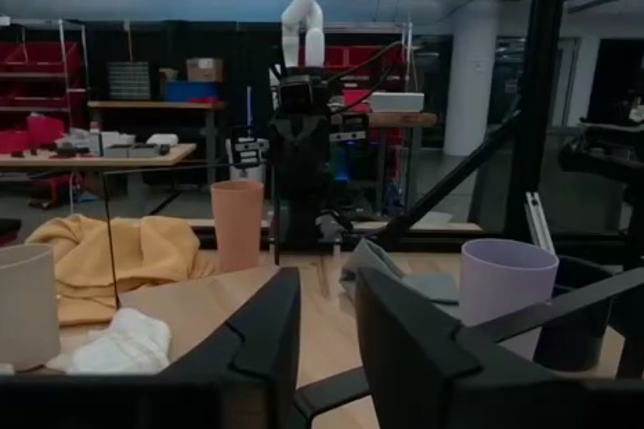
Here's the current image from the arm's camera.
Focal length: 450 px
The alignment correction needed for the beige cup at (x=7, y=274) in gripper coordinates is 271 mm to the left and 132 mm down.
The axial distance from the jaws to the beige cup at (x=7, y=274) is 261 mm.
